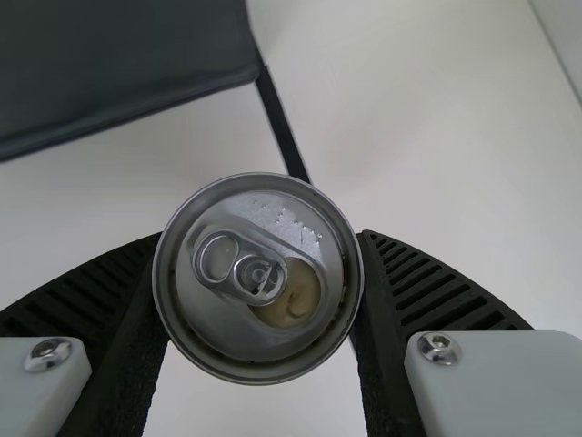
Looking at this photo, what's the depth of the surface at (x=556, y=194)?
[A] 55 cm
[B] 36 cm
[C] 24 cm
Answer: [B] 36 cm
What is the depth value of the surface at (x=370, y=80)?
[A] 12 cm
[B] 21 cm
[C] 38 cm
[D] 7 cm
Answer: [C] 38 cm
What's the z-distance of the surface at (x=140, y=254) from the camera?
[A] 3 cm
[B] 6 cm
[C] 10 cm
[D] 18 cm
Answer: [C] 10 cm
Compute the depth of the surface at (x=252, y=420) in camera coordinates.
[A] 20 cm
[B] 32 cm
[C] 52 cm
[D] 83 cm
Answer: [B] 32 cm
Give me the depth of the surface at (x=418, y=104).
[A] 18 cm
[B] 37 cm
Answer: [B] 37 cm
does the camera sit more than 20 cm from the surface at (x=426, y=113)
[A] Yes
[B] No
Answer: [A] Yes
What's the depth to the surface at (x=513, y=262)?
[A] 35 cm
[B] 19 cm
Answer: [A] 35 cm
Can you estimate how far the surface at (x=556, y=194) is from the surface at (x=418, y=104)?
[A] 17 cm
[B] 9 cm
[C] 12 cm
Answer: [A] 17 cm
